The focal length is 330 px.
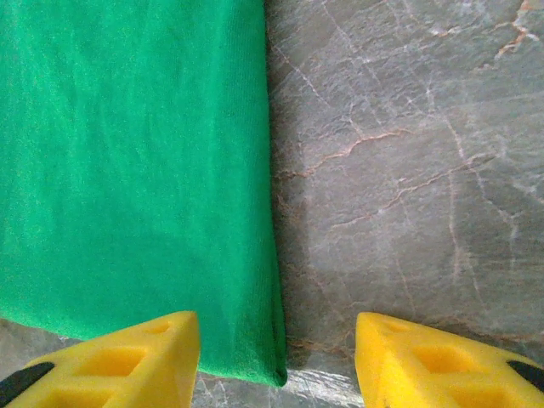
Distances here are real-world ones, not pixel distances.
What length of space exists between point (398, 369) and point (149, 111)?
0.408 feet

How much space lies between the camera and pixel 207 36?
4.67 inches

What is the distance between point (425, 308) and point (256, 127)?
0.071 metres

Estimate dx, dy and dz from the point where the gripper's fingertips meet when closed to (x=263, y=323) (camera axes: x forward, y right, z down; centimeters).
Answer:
(0.7, -0.4, 0.2)

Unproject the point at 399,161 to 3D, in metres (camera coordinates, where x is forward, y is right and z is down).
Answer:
(0.089, 0.033, -0.011)

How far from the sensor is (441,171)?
0.273 feet

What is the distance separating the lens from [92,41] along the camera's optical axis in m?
0.159

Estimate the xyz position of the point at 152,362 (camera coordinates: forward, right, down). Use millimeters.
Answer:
(64, -24, 31)

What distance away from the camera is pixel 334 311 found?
0.098 metres

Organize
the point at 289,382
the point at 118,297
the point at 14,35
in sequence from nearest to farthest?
the point at 289,382 → the point at 118,297 → the point at 14,35

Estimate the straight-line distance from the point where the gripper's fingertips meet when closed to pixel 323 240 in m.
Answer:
0.028

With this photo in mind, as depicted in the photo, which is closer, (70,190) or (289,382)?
(289,382)

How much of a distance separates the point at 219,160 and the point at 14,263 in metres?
0.162

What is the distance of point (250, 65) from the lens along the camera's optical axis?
10.7 cm

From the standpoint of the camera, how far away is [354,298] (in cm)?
9.5

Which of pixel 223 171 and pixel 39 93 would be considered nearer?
pixel 223 171

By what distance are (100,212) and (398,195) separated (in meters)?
0.128

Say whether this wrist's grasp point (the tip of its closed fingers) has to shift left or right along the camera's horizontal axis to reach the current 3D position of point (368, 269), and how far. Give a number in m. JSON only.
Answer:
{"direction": "right", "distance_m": 0.026}

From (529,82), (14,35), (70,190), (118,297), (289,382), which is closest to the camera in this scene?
(529,82)

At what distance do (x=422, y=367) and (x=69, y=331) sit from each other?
15.9 centimetres

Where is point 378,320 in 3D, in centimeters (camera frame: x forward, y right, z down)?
(8.1, 2.5, 2.9)

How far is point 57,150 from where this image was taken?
17.1 centimetres

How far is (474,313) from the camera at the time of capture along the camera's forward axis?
78mm

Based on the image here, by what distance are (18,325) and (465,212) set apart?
270 mm

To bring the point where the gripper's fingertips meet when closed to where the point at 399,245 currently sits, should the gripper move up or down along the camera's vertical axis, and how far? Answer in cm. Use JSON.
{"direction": "up", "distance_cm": 2.3}

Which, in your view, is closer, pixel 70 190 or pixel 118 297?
pixel 118 297

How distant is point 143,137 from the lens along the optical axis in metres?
0.136
